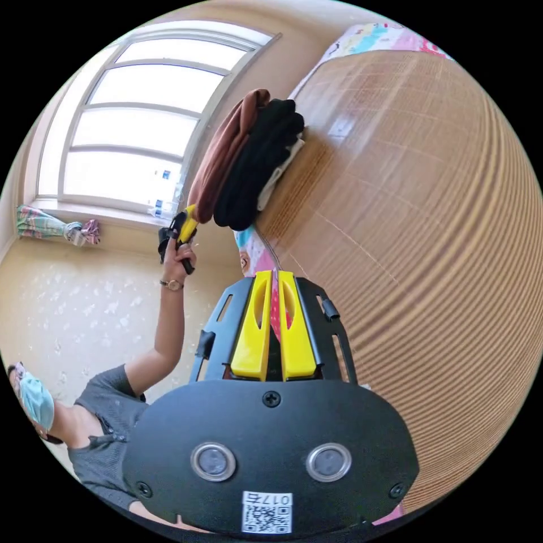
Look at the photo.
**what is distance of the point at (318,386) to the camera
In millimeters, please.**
It's 47 millimeters away.

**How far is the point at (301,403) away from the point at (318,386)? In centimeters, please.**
roughly 0.9 centimeters

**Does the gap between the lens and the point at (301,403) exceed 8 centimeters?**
No.

